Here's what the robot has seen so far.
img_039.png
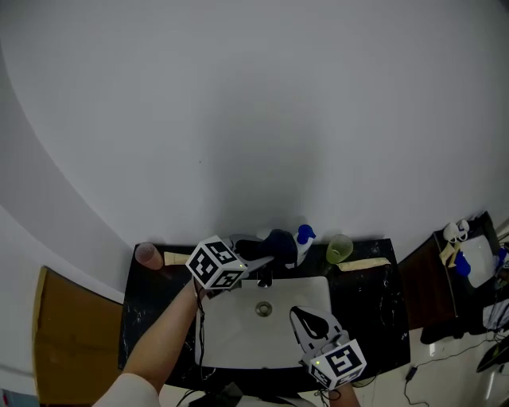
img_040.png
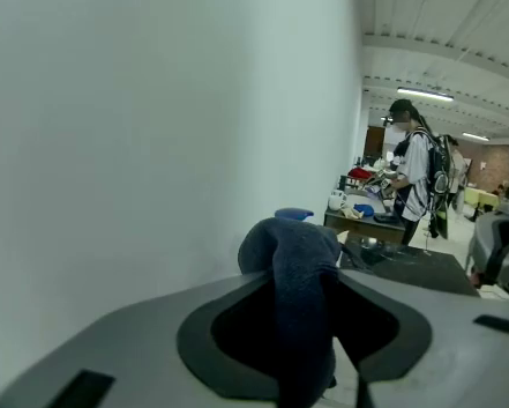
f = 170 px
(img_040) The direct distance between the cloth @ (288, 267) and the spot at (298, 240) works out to 1.7 cm.
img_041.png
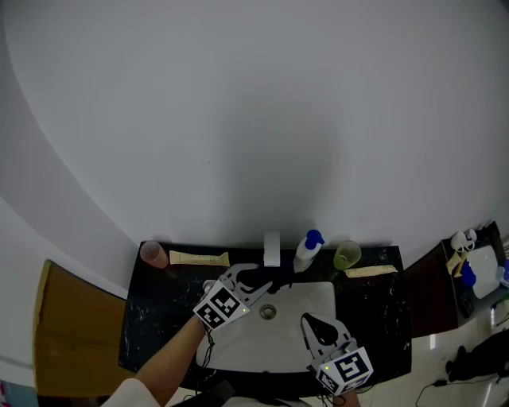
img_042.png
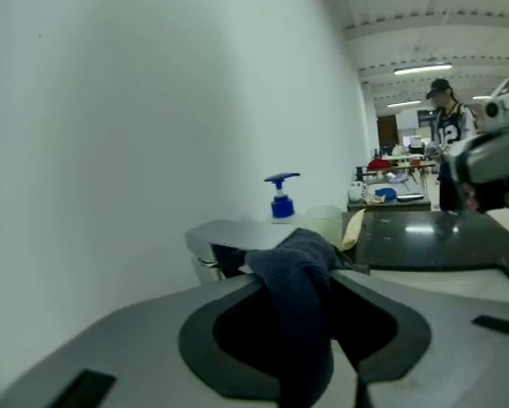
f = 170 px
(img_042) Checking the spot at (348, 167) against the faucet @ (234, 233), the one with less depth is the faucet @ (234, 233).
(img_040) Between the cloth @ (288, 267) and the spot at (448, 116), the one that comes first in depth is the cloth @ (288, 267).
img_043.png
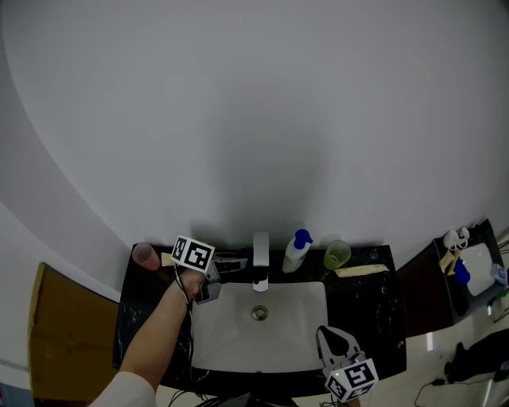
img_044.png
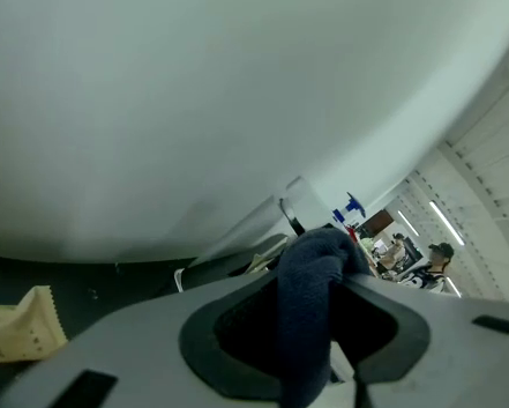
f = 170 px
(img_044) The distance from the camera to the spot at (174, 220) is 19.1 cm.
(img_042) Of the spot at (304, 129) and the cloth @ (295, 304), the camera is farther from the spot at (304, 129).
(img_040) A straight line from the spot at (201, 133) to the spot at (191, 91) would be 4.1 cm long.
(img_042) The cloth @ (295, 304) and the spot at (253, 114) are 31.0 cm apart.
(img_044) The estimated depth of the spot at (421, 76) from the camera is 13.5 cm.
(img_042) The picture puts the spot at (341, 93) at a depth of 96.2 cm.
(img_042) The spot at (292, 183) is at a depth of 42.0 cm.
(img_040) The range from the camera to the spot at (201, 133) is 16.8 cm.
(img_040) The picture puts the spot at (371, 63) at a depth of 206.0 cm.
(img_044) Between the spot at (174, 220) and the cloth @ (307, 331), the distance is 16.6 cm.
